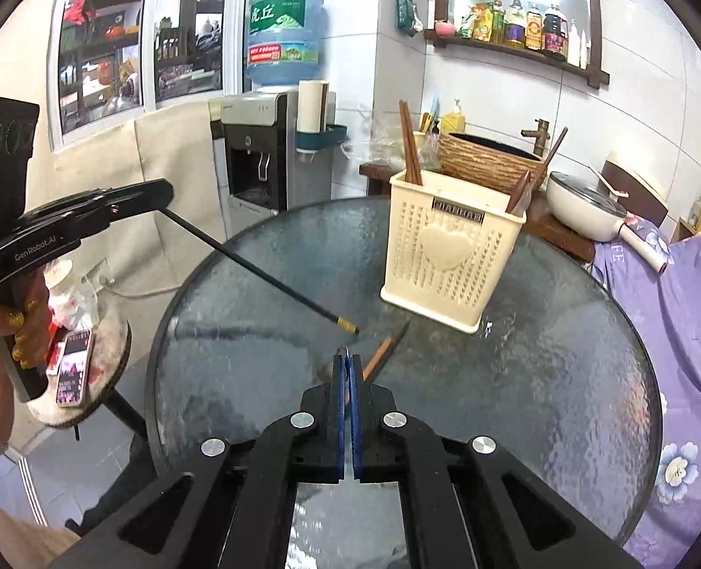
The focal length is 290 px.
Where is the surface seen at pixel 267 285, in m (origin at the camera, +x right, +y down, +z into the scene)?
(-0.114, 0.002, 0.385)

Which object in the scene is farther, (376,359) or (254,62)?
(254,62)

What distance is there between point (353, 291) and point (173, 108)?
0.94 metres

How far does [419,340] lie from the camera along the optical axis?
0.32m

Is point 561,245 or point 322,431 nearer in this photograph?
point 322,431

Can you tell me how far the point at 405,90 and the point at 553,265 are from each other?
0.89 meters

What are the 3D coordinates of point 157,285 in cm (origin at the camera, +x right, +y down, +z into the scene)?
(-77.1, 0.3, 96.2)

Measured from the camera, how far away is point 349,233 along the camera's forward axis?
1.681 feet

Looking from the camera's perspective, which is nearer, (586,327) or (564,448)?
(564,448)

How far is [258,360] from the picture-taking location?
285 millimetres

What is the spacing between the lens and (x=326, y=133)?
82.1 centimetres

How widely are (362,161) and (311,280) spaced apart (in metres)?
0.68

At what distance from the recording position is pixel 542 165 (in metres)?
0.24

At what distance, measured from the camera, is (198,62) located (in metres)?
0.74

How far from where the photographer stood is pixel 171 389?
0.24 metres

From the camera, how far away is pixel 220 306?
346 millimetres

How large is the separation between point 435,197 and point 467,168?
61.4cm

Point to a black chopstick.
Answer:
[261,272]
